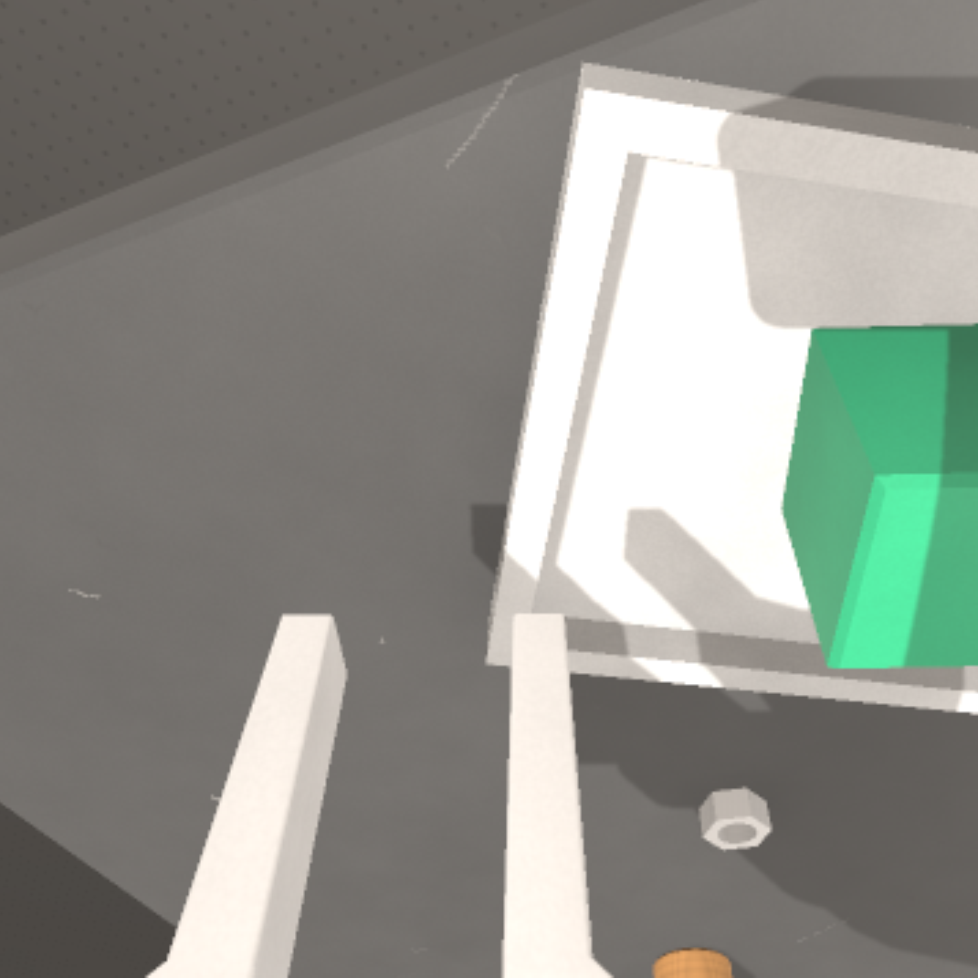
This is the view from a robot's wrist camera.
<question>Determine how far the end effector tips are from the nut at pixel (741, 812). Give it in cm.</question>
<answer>Approximately 14.6 centimetres</answer>
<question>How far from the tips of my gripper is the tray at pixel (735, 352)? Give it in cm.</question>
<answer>Approximately 7.1 centimetres</answer>
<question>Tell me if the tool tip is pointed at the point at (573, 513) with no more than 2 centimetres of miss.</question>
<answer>No</answer>
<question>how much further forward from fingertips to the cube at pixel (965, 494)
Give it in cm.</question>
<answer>Approximately 0.8 centimetres</answer>
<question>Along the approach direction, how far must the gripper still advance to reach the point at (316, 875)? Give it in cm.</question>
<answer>Approximately 4.5 centimetres</answer>
